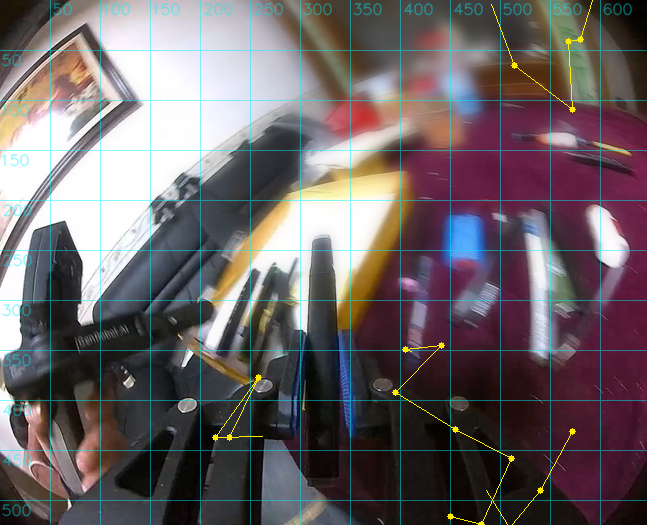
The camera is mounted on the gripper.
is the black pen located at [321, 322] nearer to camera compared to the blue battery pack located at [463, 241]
yep
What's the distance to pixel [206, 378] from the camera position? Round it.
around 81 centimetres
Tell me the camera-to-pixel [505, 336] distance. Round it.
around 15 centimetres
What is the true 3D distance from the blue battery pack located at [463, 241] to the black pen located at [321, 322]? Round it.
around 18 centimetres
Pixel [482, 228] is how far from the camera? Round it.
around 23 centimetres
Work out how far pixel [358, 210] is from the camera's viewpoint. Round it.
around 36 centimetres
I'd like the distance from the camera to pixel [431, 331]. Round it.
around 19 centimetres
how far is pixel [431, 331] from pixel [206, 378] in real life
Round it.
around 89 centimetres
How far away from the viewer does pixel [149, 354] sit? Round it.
around 94 centimetres
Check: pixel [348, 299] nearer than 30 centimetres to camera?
yep
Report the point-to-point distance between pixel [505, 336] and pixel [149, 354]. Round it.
around 131 centimetres
